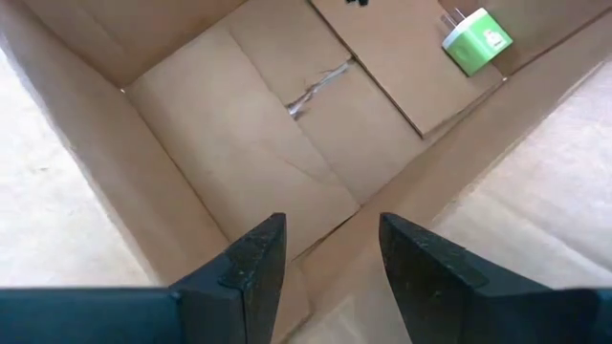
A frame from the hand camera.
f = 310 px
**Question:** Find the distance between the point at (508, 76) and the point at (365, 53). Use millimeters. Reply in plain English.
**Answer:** Measured in 3D, the distance from the point at (508, 76) to the point at (365, 53) is 132 mm.

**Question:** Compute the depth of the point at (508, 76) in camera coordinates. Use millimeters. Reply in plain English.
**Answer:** The point at (508, 76) sits 281 mm from the camera.

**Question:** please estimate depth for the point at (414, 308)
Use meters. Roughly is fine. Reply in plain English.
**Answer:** The point at (414, 308) lies at roughly 0.08 m from the camera.

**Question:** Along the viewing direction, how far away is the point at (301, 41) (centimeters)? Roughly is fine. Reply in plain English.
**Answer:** The depth of the point at (301, 41) is 28 cm.

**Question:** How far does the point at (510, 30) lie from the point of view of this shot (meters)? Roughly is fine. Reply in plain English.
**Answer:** Along the camera's viewing axis, the point at (510, 30) is 0.26 m out.

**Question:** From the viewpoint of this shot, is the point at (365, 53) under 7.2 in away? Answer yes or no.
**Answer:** No

